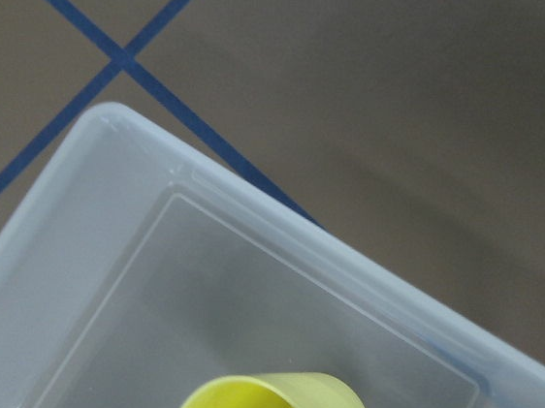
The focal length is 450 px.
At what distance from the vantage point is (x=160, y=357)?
0.264 metres

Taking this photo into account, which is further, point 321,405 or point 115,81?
point 115,81

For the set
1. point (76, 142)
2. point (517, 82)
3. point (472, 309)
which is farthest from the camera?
point (517, 82)

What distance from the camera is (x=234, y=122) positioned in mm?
285

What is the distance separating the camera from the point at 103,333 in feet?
0.878

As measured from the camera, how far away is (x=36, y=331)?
268 mm

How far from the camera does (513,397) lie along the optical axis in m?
0.250

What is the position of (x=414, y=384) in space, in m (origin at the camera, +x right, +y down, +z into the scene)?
(0.081, 0.102, 0.256)

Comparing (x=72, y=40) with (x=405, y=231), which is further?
(x=72, y=40)

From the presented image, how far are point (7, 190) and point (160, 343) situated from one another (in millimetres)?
136

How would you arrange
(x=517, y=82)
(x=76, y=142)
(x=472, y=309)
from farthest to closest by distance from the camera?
1. (x=517, y=82)
2. (x=472, y=309)
3. (x=76, y=142)

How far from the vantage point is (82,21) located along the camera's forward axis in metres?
0.300

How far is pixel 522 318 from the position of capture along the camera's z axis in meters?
0.260

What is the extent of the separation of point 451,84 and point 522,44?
5.5cm

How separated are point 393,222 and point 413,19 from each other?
135 mm

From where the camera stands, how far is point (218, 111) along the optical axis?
0.287 meters

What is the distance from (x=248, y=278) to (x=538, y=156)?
19.3 cm

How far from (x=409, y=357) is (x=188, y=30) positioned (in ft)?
0.805

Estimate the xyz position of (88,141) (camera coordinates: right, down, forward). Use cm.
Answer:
(-8.8, -3.0, 21.7)

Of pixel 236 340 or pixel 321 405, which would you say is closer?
pixel 321 405

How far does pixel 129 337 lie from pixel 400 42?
0.248m

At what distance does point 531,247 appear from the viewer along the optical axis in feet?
0.871

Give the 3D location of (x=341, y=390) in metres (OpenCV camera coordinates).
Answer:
(0.037, 0.100, 0.244)
